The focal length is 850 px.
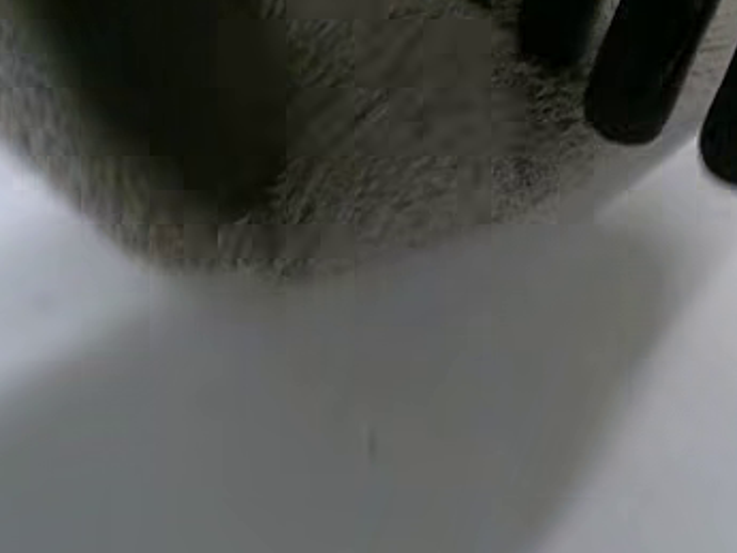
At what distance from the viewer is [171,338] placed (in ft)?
0.45

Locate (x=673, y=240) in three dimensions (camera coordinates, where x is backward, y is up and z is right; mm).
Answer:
(-178, 8, 67)

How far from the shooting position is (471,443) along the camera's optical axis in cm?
13.9

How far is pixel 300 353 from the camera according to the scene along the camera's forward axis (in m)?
0.14

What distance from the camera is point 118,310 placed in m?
0.14

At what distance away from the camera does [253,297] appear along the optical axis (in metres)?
0.14

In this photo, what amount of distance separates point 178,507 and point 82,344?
0.03m

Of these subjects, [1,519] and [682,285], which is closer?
[1,519]

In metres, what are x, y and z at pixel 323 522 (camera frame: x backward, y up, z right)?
(-0.126, -0.035, -0.006)

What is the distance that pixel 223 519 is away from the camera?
0.12m

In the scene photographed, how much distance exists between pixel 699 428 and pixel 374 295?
6.5 cm

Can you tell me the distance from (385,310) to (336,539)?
39 mm

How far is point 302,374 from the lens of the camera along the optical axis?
13.8 cm

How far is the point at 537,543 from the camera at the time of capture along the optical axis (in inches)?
5.19

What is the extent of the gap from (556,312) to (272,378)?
55 millimetres

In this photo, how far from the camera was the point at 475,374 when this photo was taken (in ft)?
0.48

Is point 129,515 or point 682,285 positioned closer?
point 129,515

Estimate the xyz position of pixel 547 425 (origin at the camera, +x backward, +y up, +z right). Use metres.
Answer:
(-0.144, -0.025, 0.031)

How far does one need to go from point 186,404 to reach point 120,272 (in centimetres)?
2.5

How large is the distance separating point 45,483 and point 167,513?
16 mm
